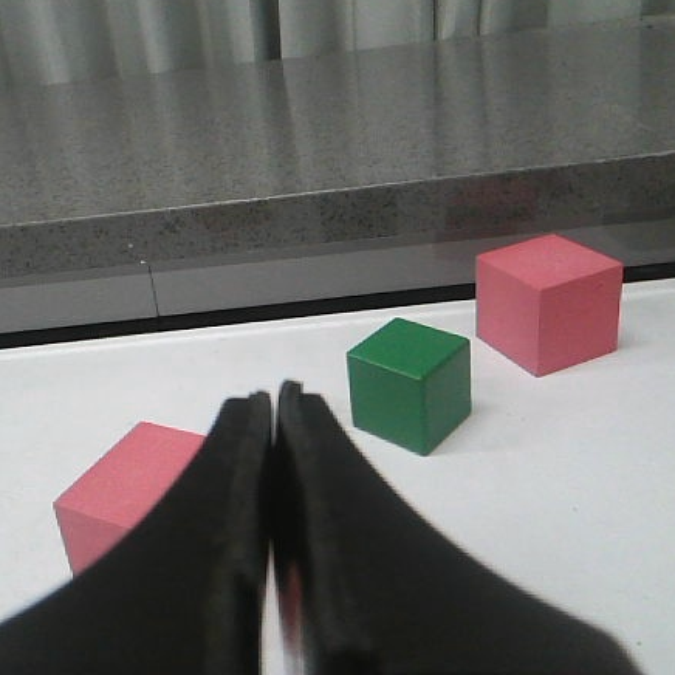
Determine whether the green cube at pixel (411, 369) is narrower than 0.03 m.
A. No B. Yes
A. No
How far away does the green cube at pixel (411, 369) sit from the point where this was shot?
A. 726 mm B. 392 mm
B. 392 mm
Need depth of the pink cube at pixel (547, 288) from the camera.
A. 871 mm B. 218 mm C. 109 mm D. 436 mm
D. 436 mm
